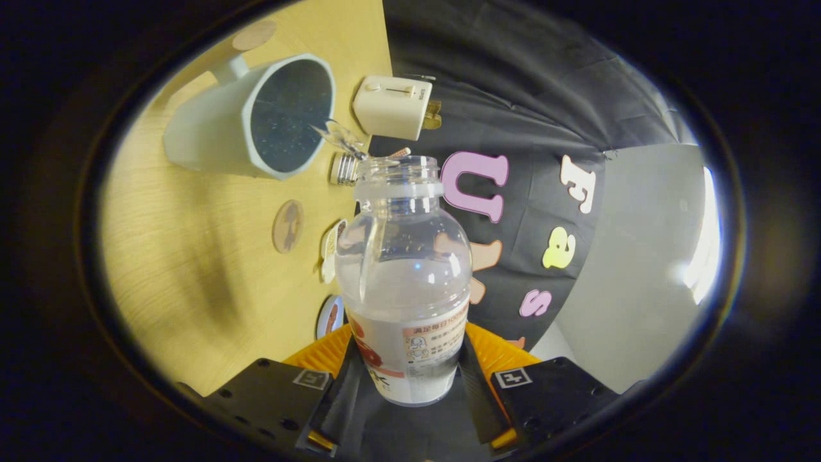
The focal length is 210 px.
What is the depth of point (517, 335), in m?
1.083
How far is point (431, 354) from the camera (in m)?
0.089
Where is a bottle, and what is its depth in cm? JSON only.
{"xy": [403, 246], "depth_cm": 8.5}
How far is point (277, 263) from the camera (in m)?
0.246
